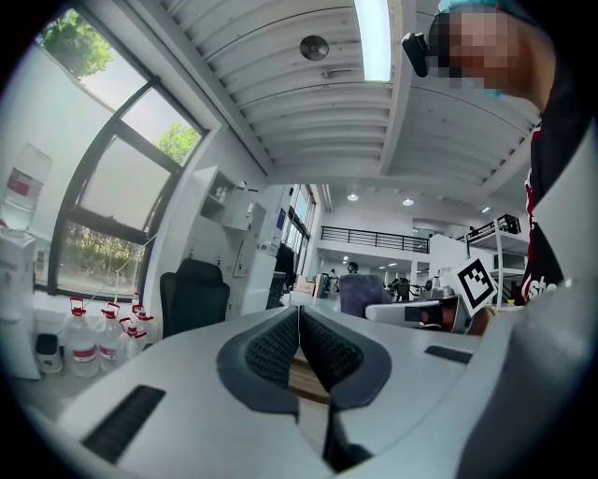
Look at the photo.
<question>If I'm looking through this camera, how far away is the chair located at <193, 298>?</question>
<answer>Around 86.9 cm.</answer>
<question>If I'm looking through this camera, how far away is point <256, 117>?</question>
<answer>Around 157.9 cm.</answer>
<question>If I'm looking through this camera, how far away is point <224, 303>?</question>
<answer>Around 102.9 cm.</answer>
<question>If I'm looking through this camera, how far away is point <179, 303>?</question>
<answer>Around 78.4 cm.</answer>
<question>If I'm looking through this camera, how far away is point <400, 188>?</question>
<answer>Around 196.7 cm.</answer>
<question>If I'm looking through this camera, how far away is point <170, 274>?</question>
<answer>Around 78.5 cm.</answer>
